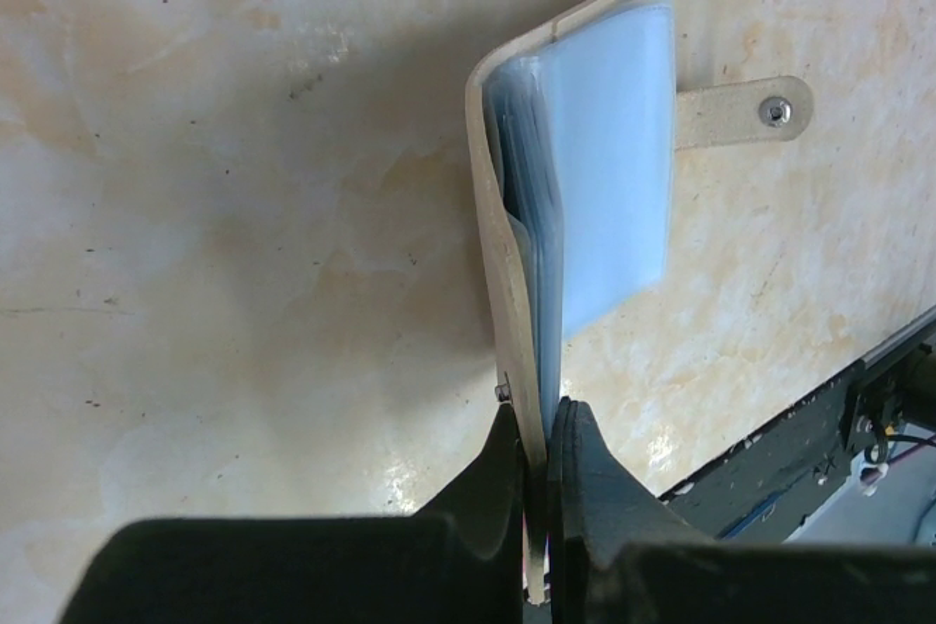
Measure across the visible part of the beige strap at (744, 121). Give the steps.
Actual size ~ 2.0 cm
Edges: (741, 83), (746, 143)
Size in pixels = sqrt((746 - 741)**2 + (143 - 83)**2) = 60 px
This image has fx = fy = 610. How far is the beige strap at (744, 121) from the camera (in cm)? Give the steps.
Distance from the camera = focal length * actual size / size in pixels = 610 * 2.0 / 60 = 20.3 cm
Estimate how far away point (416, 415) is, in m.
0.189
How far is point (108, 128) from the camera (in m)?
0.116
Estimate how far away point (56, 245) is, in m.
0.116
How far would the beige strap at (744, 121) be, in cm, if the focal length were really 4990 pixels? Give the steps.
Distance from the camera = focal length * actual size / size in pixels = 4990 * 2.0 / 60 = 166.3 cm
